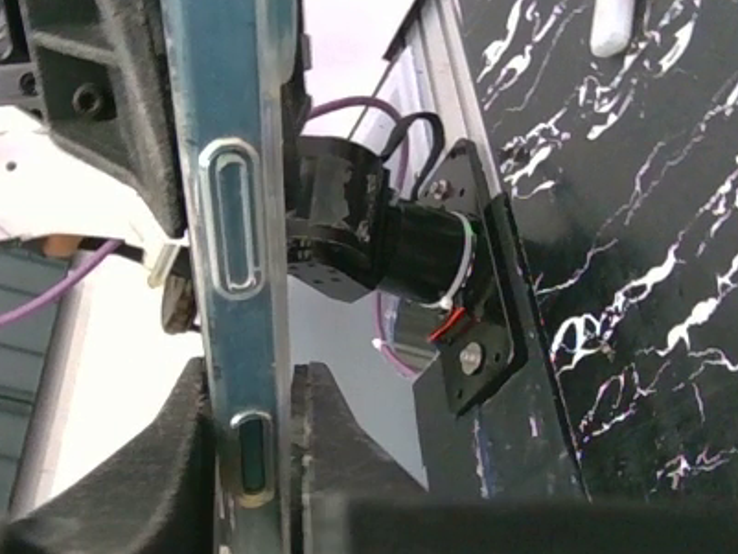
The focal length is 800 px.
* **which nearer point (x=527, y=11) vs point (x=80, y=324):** point (x=527, y=11)
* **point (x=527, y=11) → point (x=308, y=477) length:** 0.518 m
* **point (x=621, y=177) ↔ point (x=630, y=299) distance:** 0.069 m
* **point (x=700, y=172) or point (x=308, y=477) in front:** point (x=308, y=477)
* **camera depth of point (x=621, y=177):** 0.414 m
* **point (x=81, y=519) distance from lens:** 0.071 m
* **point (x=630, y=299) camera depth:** 0.382 m
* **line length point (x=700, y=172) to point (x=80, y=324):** 2.322 m
